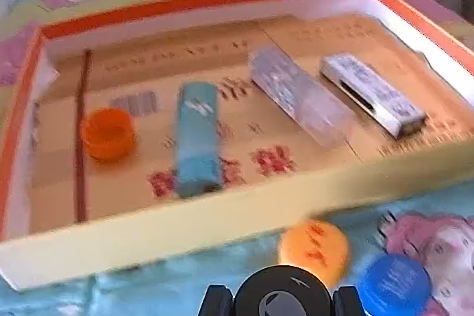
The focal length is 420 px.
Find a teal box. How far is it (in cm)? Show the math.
Position in the image: (196, 116)
Endpoints: (176, 139), (218, 139)
Apparent size = 218 - 176 = 42 px
True size ~ 2.2 cm
Distance from the camera = focal length * true size / apparent size = 420 * 2.2 / 42 = 22.0 cm
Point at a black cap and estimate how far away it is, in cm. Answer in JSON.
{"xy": [283, 308], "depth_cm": 11.7}
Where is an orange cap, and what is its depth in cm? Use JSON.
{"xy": [108, 138], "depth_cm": 21.7}
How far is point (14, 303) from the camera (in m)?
0.156
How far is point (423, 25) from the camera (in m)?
0.308
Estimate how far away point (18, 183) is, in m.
0.191
